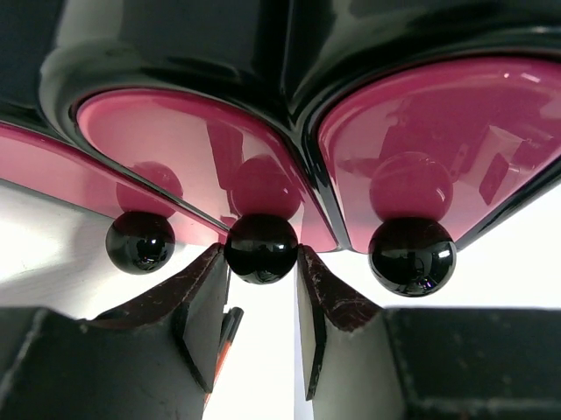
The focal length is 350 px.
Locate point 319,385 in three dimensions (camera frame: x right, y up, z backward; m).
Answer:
(0.010, -0.039, -0.077)

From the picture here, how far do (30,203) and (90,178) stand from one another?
4.8 centimetres

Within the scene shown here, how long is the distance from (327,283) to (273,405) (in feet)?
1.549

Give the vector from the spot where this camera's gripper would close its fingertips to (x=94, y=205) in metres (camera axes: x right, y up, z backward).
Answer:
(-0.074, 0.020, -0.002)

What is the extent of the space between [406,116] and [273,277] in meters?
0.087

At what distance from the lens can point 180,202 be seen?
134mm

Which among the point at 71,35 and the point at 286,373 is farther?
the point at 286,373

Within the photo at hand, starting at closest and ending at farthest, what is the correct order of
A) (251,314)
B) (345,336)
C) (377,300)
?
(345,336)
(251,314)
(377,300)

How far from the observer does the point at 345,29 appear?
0.175ft

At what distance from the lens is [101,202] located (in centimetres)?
14.5

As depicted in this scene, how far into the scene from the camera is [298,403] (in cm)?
62.6

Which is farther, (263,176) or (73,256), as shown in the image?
(73,256)

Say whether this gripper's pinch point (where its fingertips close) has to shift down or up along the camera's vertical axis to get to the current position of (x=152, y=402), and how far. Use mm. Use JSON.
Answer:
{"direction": "down", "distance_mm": 22}

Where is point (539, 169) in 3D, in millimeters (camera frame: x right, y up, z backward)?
(62, 10, -79)

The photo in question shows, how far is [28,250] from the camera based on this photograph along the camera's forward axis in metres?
0.142

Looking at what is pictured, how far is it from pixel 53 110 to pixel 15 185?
0.270 ft

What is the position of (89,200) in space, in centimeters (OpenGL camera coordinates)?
(-7.7, 0.5, -14.4)

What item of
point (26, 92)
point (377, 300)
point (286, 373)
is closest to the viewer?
point (26, 92)

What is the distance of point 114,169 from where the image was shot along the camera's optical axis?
107 millimetres

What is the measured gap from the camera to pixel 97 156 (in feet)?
0.319

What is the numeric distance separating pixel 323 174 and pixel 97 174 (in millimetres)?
74

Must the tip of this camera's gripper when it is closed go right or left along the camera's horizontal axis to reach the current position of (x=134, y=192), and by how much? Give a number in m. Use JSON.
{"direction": "left", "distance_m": 0.046}

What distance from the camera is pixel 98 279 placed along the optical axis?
0.179 m

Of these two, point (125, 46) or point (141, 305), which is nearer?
point (125, 46)

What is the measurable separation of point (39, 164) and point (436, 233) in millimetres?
131

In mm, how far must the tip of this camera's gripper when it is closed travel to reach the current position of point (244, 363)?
283

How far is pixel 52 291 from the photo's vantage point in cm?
15.3
